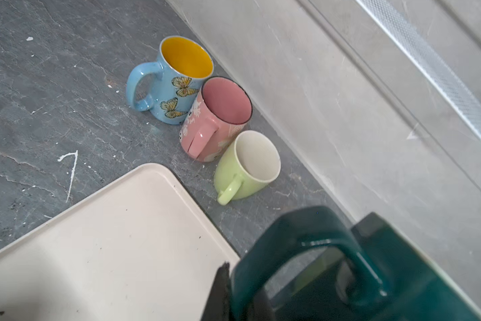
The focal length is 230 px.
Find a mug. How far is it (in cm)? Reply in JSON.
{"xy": [165, 103], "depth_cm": 36.3}
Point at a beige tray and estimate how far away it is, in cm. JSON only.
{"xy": [102, 281], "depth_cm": 26.0}
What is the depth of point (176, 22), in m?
0.564
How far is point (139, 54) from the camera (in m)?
0.453
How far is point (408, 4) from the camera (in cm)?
35.9
